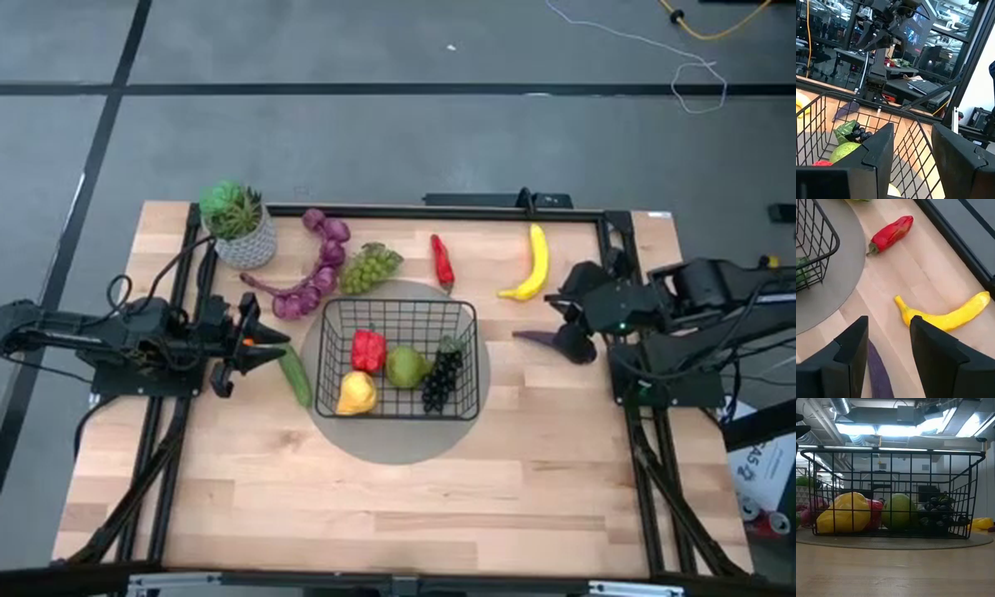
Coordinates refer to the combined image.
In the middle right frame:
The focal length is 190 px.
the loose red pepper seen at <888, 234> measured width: 3.7 cm.
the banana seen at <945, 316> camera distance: 34.5 cm.
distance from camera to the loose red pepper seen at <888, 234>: 39.0 cm.
